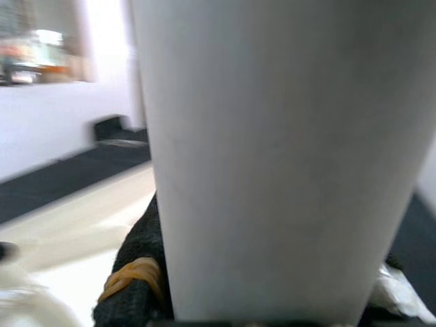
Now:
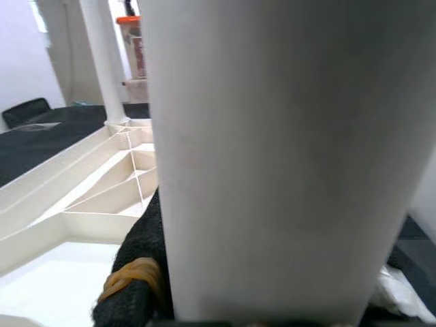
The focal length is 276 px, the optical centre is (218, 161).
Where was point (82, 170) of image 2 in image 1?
hidden
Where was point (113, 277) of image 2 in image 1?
on the gripper
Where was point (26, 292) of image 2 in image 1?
hidden
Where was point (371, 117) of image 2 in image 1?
out of view
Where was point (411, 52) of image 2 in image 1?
out of view
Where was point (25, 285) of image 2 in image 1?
hidden
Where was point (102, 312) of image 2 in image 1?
on the gripper
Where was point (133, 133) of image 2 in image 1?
hidden
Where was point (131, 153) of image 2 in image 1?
hidden
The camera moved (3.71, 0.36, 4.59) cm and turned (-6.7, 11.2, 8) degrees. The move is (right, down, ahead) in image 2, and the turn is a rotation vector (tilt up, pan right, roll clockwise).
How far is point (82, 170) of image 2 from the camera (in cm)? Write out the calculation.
Match in image 1: hidden, so can't triangulate
Depth ≈ 43.8 cm
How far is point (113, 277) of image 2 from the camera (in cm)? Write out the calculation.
Match in image 1: it moves with the camera, so can't triangulate
Depth ≈ 7.0 cm
